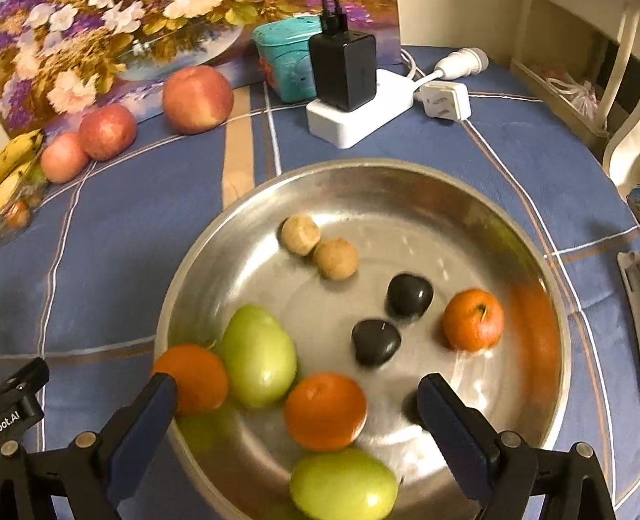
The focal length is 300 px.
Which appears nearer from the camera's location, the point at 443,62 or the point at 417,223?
the point at 417,223

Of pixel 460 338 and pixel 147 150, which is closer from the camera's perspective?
pixel 460 338

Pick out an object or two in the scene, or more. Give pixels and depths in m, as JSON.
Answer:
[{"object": "steel bowl", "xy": [395, 183], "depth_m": 0.196}, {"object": "white power strip", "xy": [358, 114], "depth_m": 0.236}]

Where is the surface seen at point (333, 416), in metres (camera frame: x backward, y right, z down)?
(-0.120, 0.007, 0.068)

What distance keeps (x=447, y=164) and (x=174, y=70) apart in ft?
1.09

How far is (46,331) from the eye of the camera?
18.3 cm

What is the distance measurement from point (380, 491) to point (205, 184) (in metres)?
0.25

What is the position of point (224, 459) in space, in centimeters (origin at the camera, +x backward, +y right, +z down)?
(-12.4, -4.7, 10.1)

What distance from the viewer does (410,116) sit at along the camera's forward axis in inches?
10.76

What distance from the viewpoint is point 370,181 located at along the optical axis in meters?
0.20

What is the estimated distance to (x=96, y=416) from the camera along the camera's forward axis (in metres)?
0.15

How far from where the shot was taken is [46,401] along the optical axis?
15.1 cm

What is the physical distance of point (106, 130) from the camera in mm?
260

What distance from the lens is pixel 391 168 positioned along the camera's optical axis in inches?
7.57

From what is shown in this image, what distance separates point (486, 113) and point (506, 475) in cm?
34.8

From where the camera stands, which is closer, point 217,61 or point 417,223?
point 417,223

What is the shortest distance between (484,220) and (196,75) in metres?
0.28

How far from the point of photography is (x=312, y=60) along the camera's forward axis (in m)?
0.20
